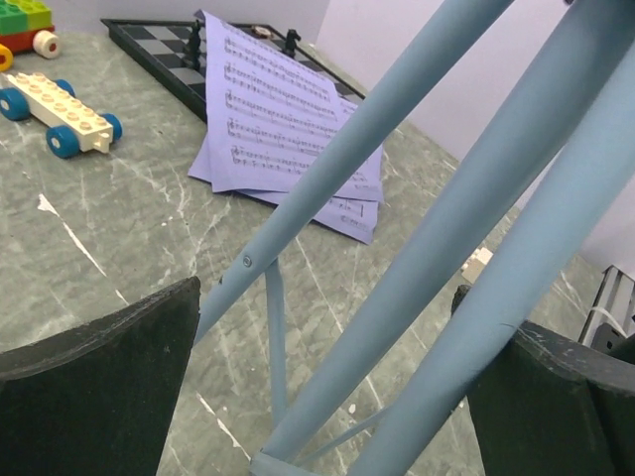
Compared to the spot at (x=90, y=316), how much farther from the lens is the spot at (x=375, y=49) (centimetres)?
roughly 50.9 cm

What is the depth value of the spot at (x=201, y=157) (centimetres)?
roughly 46.3 cm

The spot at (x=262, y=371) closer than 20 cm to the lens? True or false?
false

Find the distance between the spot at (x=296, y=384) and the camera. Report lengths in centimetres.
roughly 32.4 cm

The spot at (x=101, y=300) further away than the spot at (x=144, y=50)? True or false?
false

